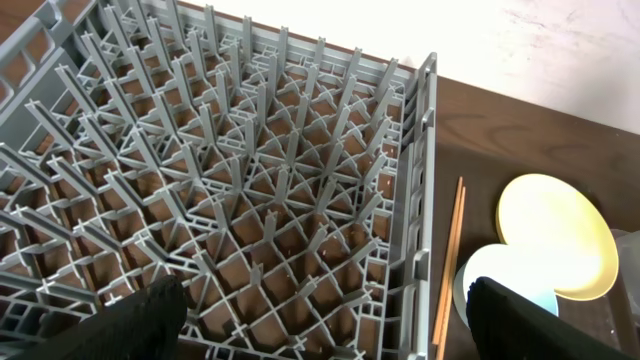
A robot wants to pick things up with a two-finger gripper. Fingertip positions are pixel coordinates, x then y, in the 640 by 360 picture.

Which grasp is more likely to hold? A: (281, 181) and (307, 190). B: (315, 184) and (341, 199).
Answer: B

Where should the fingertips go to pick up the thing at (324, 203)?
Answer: [[314, 189], [337, 200]]

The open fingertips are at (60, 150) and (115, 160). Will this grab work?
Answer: No

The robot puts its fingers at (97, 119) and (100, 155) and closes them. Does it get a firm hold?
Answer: Yes

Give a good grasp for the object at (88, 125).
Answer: [[73, 125], [122, 147]]

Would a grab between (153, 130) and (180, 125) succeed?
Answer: No

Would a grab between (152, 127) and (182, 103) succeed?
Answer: Yes

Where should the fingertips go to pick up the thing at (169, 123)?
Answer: [[150, 119], [180, 111]]

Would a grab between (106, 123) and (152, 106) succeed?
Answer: No

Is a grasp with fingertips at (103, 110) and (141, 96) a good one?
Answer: Yes

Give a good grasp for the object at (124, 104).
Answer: [[107, 108], [137, 97]]

